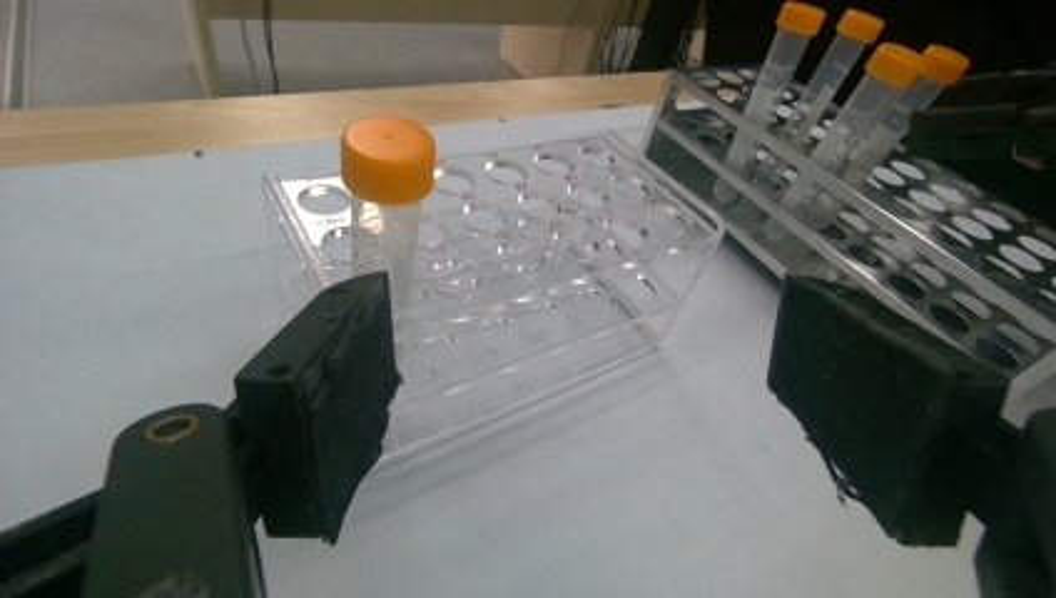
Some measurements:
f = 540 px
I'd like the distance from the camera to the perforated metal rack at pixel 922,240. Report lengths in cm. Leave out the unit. 24.0
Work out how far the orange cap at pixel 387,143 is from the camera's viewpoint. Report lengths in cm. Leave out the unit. 11.7
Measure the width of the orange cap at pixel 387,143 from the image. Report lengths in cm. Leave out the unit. 2.0
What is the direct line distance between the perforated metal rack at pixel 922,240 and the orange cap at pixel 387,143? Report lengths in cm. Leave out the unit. 24.2
